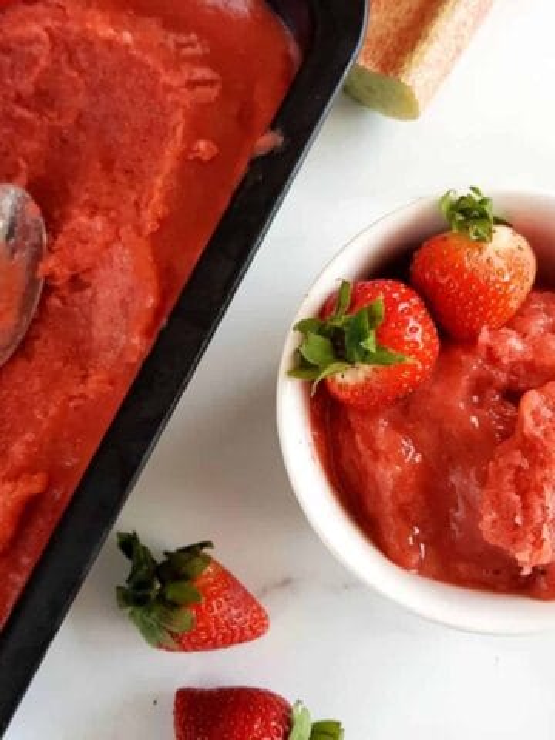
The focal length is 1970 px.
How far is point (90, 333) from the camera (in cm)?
49.9
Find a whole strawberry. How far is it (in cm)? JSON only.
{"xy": [187, 600], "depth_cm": 52.0}
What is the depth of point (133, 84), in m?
0.50
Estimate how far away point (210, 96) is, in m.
0.50
